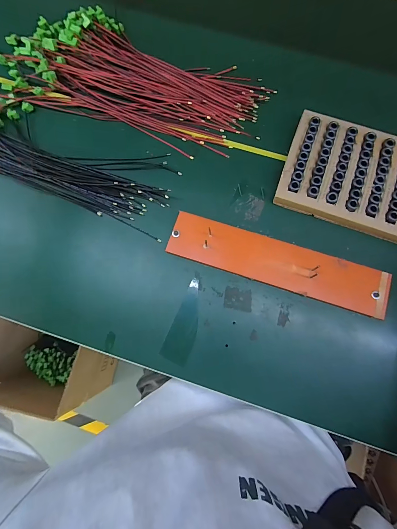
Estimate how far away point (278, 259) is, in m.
0.412
